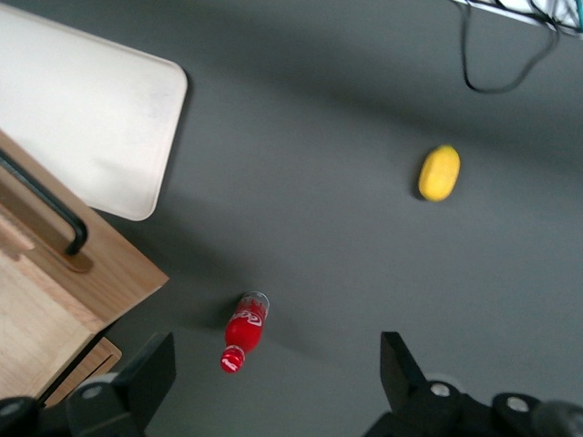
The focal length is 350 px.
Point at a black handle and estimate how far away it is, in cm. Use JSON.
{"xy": [29, 181], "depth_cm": 27.1}
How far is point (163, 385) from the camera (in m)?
0.132
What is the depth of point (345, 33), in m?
0.550
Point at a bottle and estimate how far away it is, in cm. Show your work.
Location: (246, 323)
Opposite edges: (226, 326), (260, 338)
Span in the image = sqrt((260 - 226)^2 + (338 - 326)^2) = 36 px
Real span: about 5.2 cm
Distance = focal length * real span / span in the image = 350 * 5.2 / 36 = 50.6 cm
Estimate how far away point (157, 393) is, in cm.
12.6
